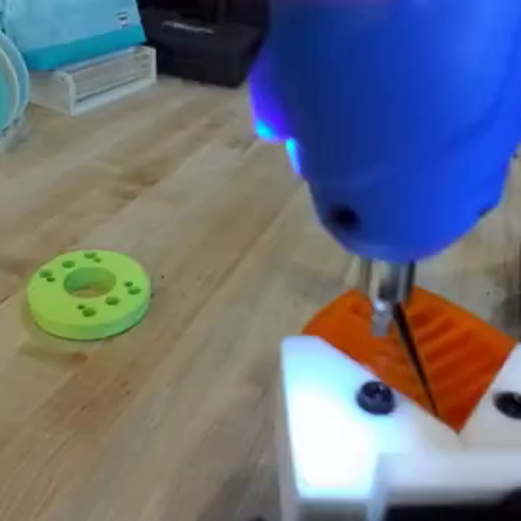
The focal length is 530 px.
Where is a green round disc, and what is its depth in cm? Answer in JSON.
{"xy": [90, 287], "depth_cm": 41.4}
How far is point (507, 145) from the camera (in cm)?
8.4
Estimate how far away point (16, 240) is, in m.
0.460
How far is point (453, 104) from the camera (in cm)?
7.3
